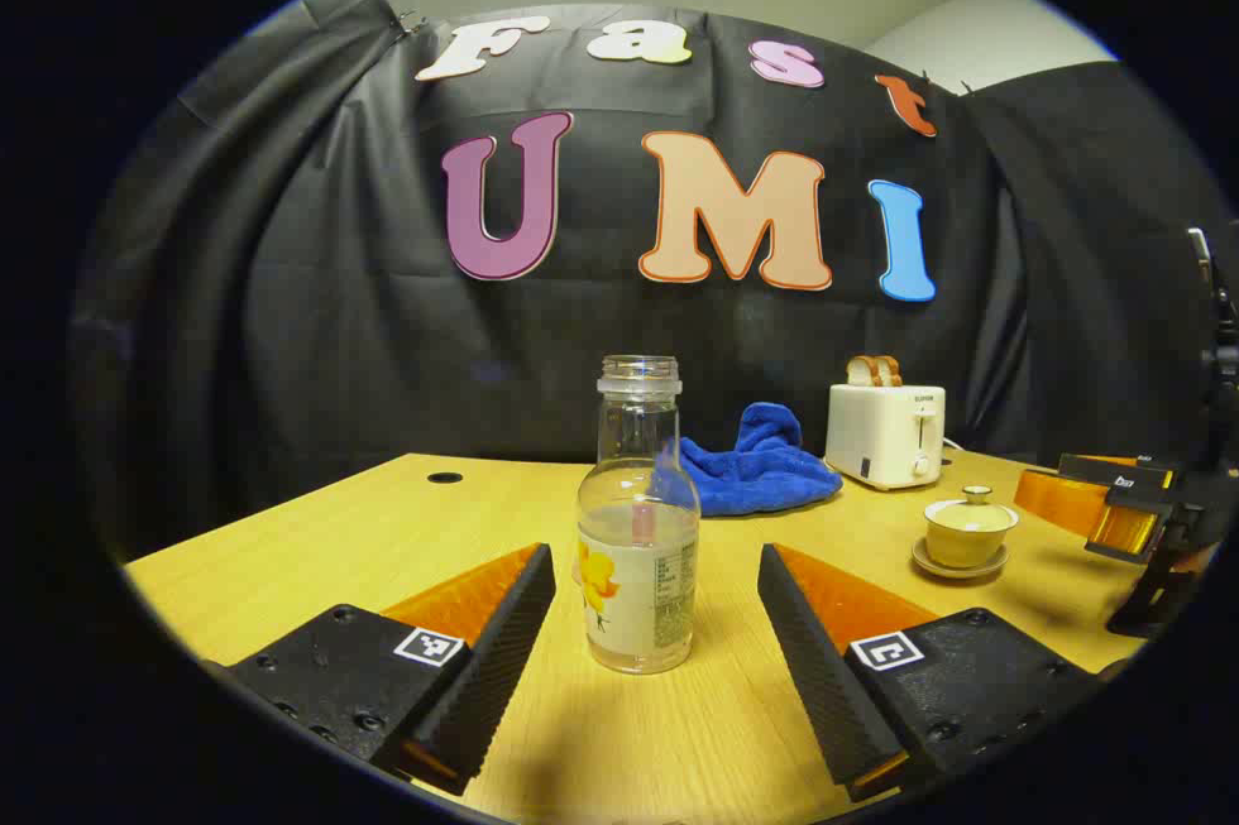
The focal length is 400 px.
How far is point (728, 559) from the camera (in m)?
0.314
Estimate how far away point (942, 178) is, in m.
0.659
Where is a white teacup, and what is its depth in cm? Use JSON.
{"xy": [969, 523], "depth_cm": 22.0}
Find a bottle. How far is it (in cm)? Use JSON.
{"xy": [637, 492], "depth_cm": 16.3}
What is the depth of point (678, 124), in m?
0.597
